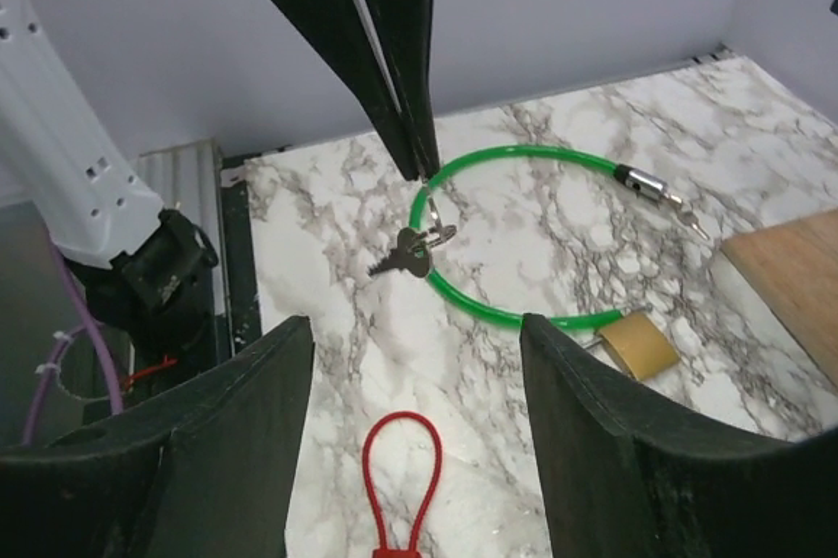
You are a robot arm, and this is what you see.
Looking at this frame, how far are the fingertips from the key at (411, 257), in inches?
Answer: About 17 in
